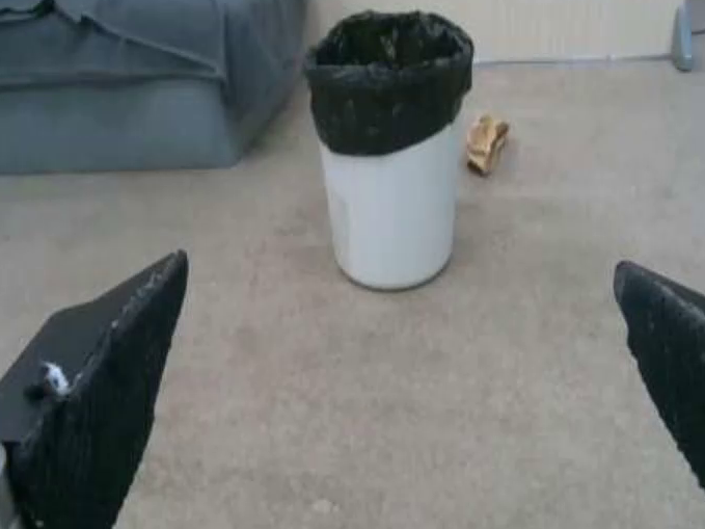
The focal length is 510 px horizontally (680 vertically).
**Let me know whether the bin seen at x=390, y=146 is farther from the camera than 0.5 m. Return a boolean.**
True

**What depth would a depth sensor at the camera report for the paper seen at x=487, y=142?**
1.08 m

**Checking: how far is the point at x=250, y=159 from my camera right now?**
1.25 m

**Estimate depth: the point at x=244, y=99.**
1.17 m

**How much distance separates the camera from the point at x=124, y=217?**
1.07 m

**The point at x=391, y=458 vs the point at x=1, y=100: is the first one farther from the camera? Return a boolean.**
False

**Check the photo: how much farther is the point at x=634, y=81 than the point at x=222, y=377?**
0.76 m

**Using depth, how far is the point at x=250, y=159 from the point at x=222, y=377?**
0.65 m

